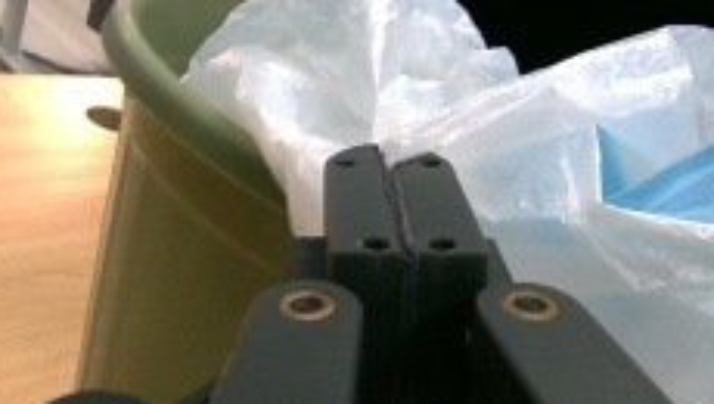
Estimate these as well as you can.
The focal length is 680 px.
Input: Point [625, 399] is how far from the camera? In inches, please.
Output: Roughly 2.4 inches
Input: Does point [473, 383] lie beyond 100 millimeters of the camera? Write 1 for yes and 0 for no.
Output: 0
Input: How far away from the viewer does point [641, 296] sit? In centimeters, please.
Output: Roughly 13.3 centimeters
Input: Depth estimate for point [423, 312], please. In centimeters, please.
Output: Roughly 8.7 centimeters
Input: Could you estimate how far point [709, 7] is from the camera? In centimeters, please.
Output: Roughly 112.8 centimeters
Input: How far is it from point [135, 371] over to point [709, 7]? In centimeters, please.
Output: Roughly 118.4 centimeters
